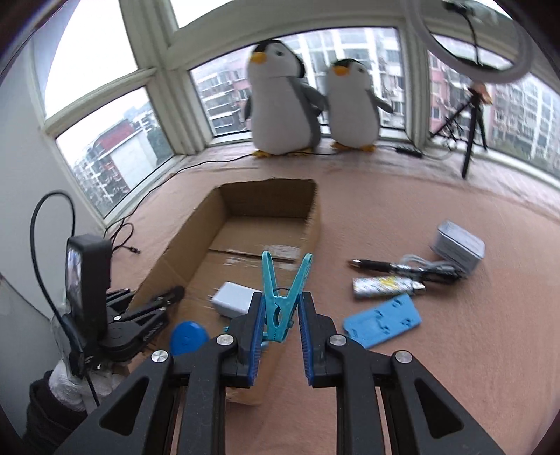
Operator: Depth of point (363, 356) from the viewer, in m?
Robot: 0.066 metres
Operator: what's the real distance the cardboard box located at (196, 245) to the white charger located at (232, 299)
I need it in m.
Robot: 0.122 metres
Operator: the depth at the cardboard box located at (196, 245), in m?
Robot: 0.297 metres
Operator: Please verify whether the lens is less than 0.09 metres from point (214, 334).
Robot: no
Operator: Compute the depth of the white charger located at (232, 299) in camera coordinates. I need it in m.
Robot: 0.216 metres
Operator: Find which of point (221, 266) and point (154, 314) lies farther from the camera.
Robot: point (221, 266)
